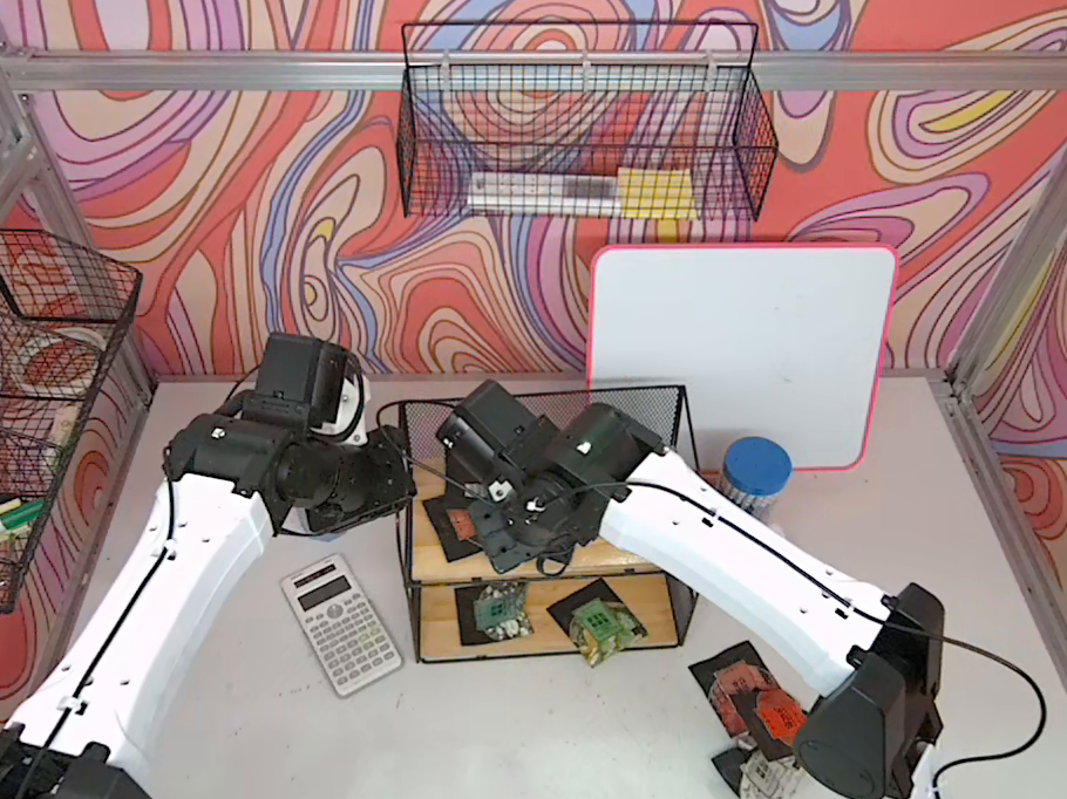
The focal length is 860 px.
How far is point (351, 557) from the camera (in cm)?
103.5
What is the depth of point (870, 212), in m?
1.066
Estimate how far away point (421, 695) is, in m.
0.931
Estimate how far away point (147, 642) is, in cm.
46.1
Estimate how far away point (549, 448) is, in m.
0.580
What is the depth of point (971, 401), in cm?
126.0
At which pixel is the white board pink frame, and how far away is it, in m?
(792, 347), 0.998 m
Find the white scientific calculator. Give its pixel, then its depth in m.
(337, 619), 0.971 m
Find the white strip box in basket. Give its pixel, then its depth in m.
(491, 197), 0.836 m
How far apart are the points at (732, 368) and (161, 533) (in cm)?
70.1
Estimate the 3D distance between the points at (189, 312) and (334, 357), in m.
0.634
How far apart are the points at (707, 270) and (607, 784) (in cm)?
55.9
